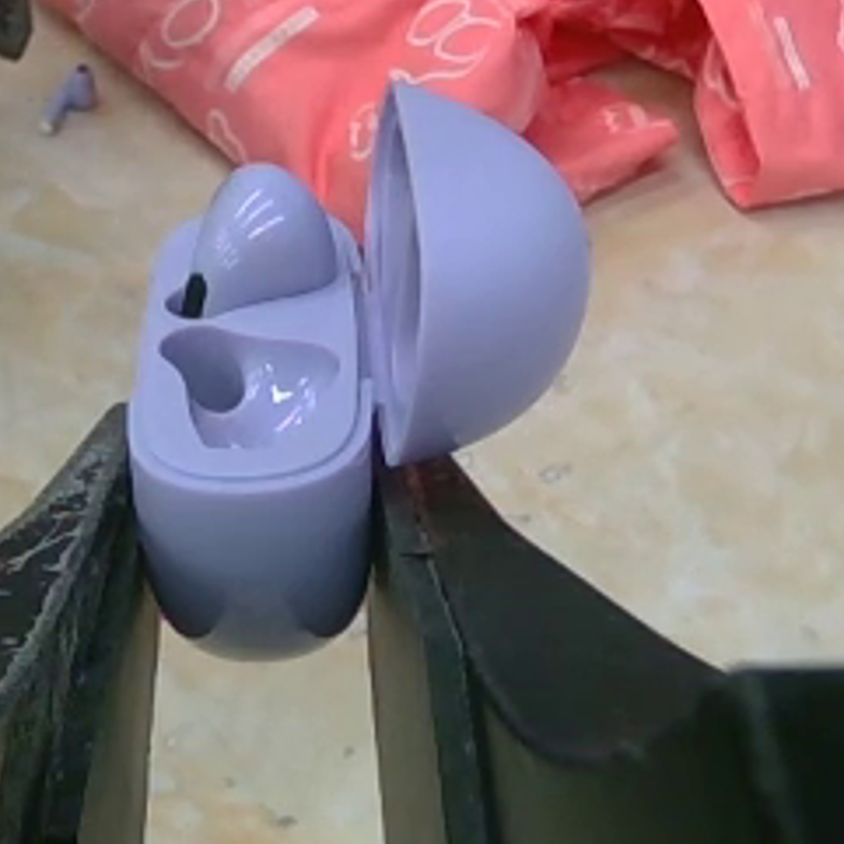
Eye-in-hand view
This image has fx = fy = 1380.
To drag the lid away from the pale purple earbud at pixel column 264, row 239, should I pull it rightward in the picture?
Yes
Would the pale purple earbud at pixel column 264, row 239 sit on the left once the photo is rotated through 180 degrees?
No
